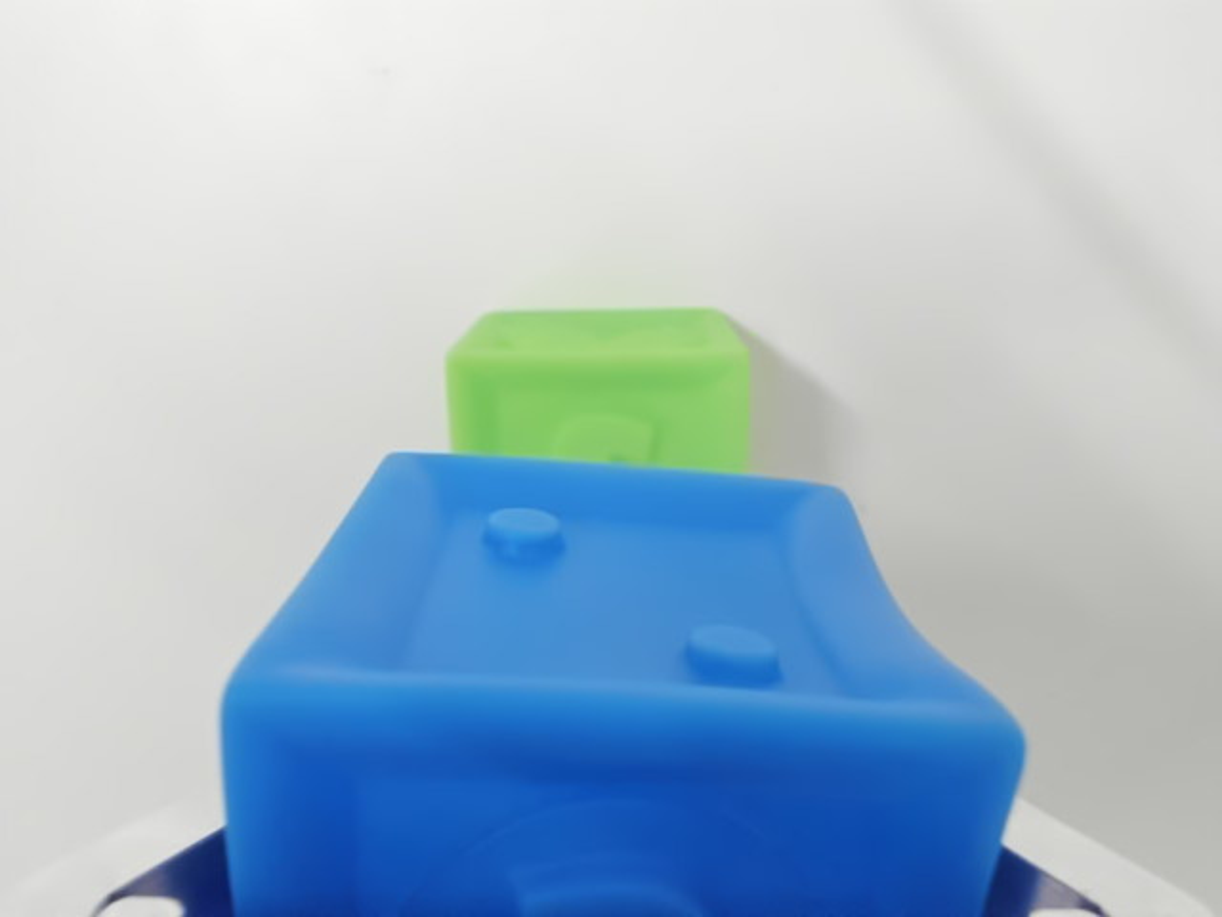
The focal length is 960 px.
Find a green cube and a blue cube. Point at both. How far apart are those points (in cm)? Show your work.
Green cube: at (638, 386), depth ≈ 16.6 cm
Blue cube: at (409, 730), depth ≈ 6.6 cm
Gap across the image ≈ 3.6 cm
Depth gap = 16.6 - 6.6 = 10.0 cm
Total distance = sqrt(gap across the image^2 + depth gap^2) = sqrt(3.6^2 + 10.0^2) = 10.6 cm
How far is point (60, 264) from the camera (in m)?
0.21
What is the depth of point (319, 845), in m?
0.07
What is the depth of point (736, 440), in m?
0.17
